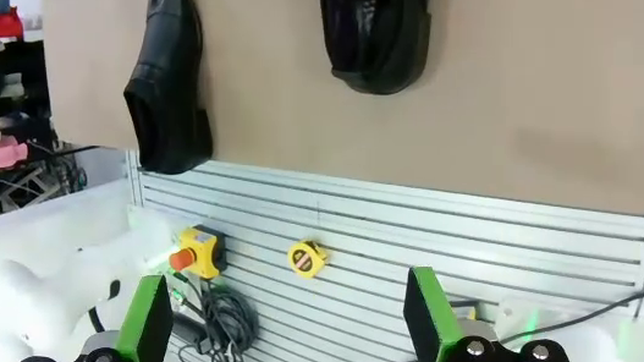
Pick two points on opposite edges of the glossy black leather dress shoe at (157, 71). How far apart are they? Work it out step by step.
True span ~ 8.6 cm
Endpoints: (132, 74), (198, 68)
Apparent span = sqrt((198 - 132)**2 + (74 - 68)**2) = 66 px
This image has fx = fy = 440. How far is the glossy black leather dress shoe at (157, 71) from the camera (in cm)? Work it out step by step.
Distance = focal length * true span / apparent span = 440 * 8.6 / 66 = 57.3 cm
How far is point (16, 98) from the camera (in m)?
1.588
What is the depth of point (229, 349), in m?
0.873
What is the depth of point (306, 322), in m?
0.760
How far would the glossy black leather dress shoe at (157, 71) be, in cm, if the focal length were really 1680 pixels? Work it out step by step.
Distance = focal length * true span / apparent span = 1680 * 8.6 / 66 = 218.9 cm
